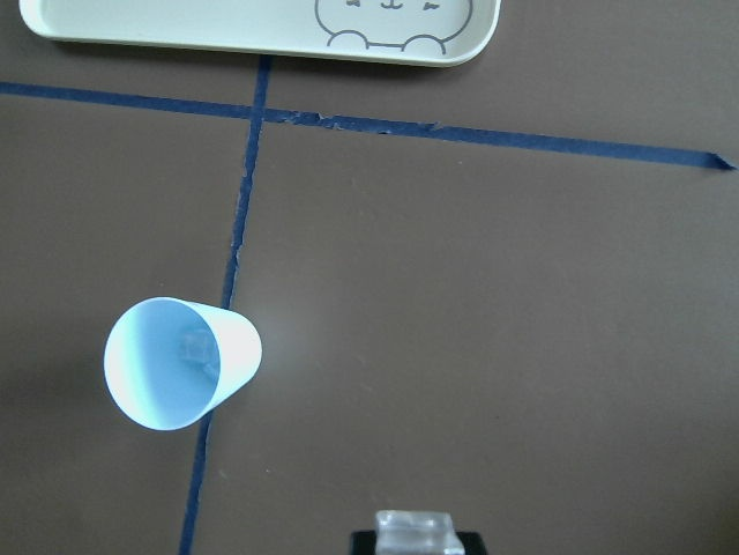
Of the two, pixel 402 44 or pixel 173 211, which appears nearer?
pixel 402 44

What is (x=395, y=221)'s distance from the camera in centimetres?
37.2

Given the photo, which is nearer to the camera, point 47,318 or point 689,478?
point 689,478

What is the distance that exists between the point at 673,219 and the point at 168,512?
1.332ft

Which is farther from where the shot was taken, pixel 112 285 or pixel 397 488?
pixel 112 285

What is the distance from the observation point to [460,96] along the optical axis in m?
0.37

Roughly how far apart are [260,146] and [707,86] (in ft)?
0.98

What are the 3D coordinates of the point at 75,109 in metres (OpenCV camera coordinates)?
(-0.237, -0.133, 0.428)

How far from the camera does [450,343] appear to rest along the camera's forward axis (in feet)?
1.18

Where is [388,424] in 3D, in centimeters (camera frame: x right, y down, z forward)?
(1.2, 10.2, 36.7)

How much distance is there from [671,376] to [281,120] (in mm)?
314

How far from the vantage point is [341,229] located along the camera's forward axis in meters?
0.38

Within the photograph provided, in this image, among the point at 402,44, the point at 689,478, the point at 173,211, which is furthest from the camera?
the point at 173,211

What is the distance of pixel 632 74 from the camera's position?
0.34m

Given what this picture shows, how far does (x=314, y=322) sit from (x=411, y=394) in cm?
8.5

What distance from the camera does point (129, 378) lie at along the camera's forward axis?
33.4 centimetres

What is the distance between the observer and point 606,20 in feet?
1.14

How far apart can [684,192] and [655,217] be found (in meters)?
0.02

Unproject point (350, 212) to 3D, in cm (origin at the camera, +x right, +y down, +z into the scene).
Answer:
(-1.5, -4.5, 37.8)

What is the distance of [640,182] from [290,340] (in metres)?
0.26

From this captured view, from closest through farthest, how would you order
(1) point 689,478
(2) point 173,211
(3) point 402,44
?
(1) point 689,478
(3) point 402,44
(2) point 173,211

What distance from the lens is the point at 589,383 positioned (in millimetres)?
342

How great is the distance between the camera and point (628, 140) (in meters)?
0.34
